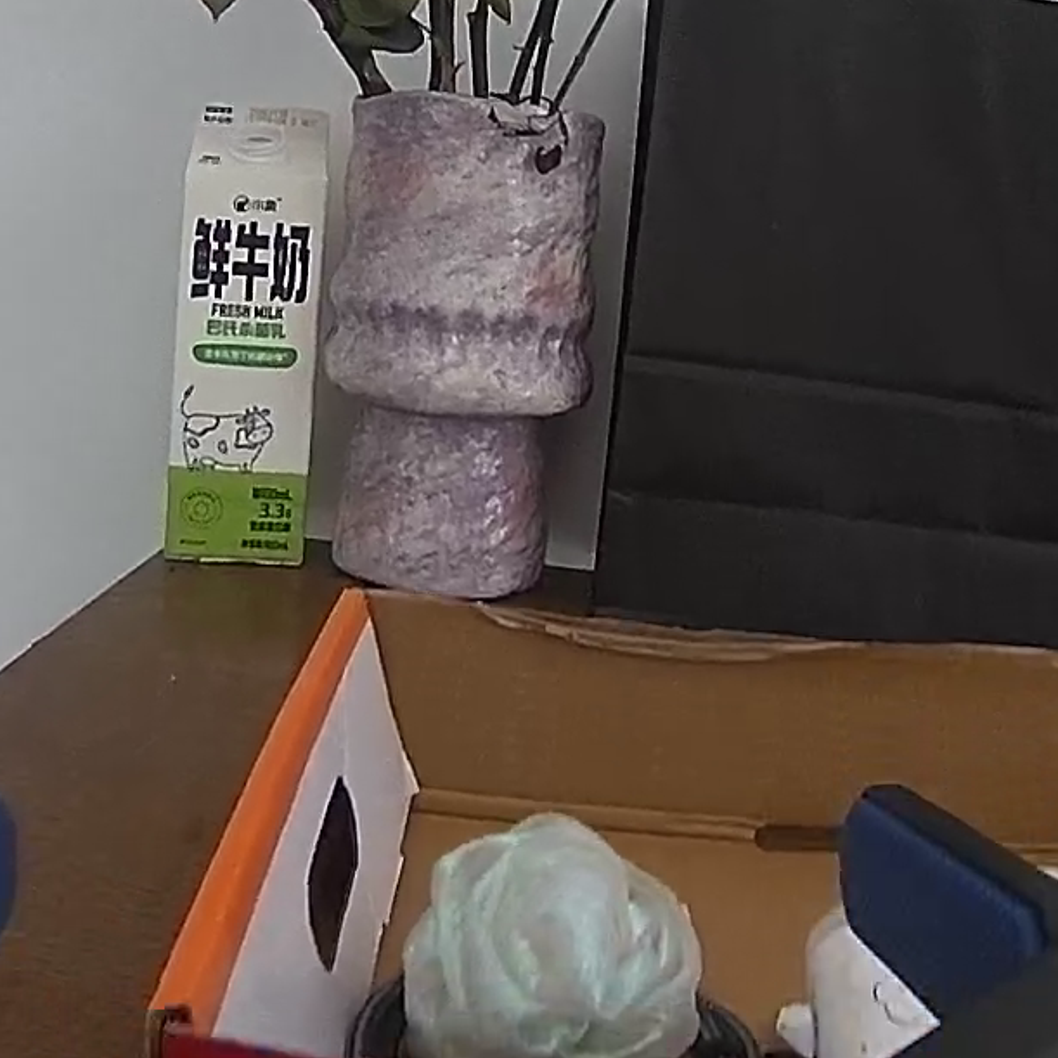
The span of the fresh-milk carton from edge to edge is 70 millimeters.
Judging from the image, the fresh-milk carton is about 230 millimeters long.
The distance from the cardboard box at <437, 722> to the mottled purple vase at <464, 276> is 259 millimeters.
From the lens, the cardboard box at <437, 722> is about 396 millimeters away.
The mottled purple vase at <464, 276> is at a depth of 592 millimeters.
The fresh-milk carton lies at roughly 628 millimeters from the camera.
